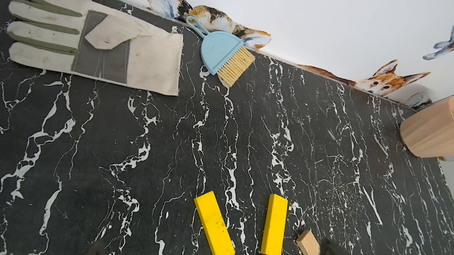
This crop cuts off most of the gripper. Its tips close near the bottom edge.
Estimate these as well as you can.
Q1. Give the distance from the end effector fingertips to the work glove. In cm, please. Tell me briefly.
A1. Close to 36.1 cm.

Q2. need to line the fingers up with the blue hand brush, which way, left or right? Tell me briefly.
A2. Easy: right.

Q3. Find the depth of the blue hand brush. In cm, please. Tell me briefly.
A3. 44.9 cm or so.

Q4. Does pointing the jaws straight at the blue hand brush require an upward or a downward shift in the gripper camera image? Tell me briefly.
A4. Up.

